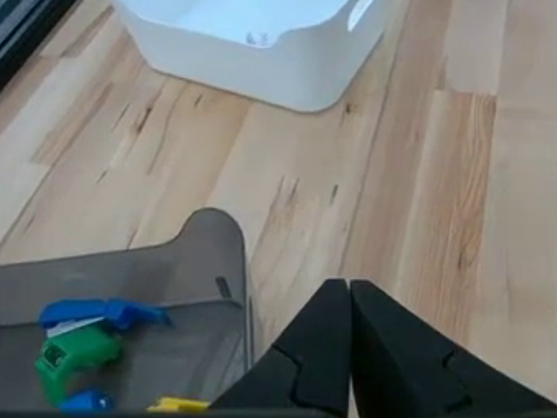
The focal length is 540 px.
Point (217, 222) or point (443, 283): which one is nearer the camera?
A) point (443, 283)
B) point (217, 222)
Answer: B
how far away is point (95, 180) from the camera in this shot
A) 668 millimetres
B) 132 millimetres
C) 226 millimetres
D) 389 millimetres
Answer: D
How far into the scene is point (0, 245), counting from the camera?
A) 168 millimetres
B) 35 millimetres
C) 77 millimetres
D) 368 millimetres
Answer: D
